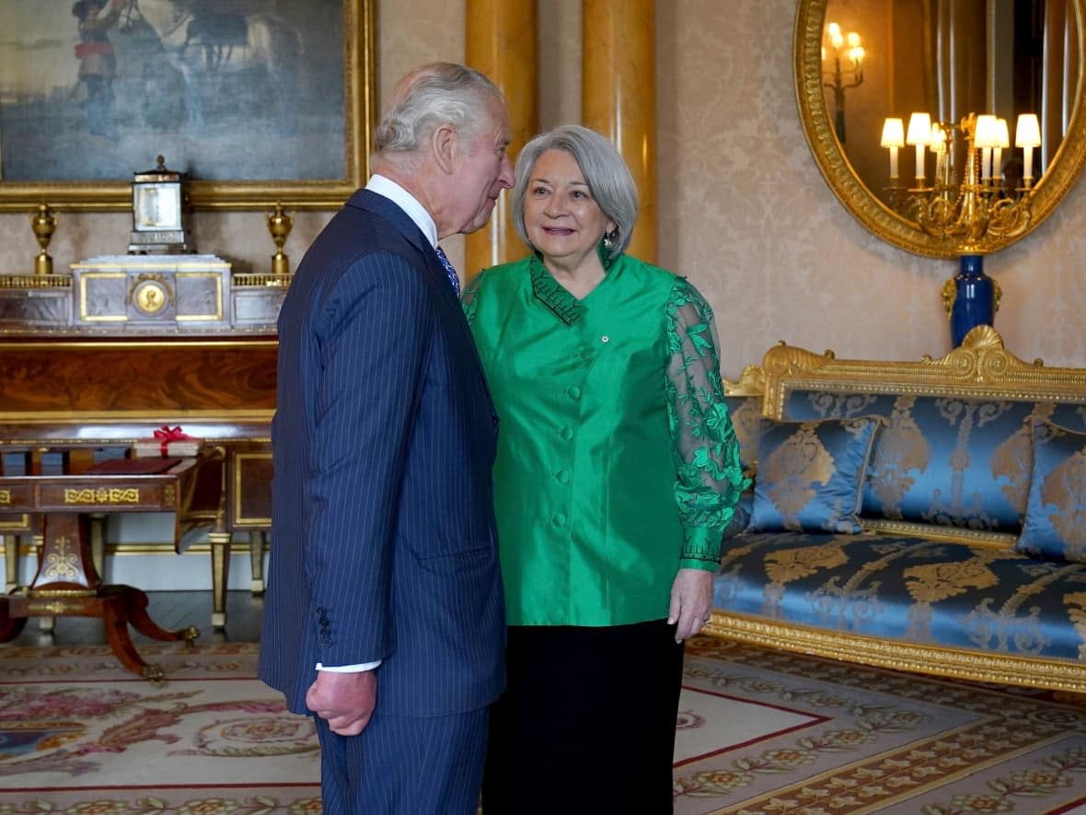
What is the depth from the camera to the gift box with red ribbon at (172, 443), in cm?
537.5
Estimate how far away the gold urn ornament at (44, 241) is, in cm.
580.1
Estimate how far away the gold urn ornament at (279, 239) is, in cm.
581.6
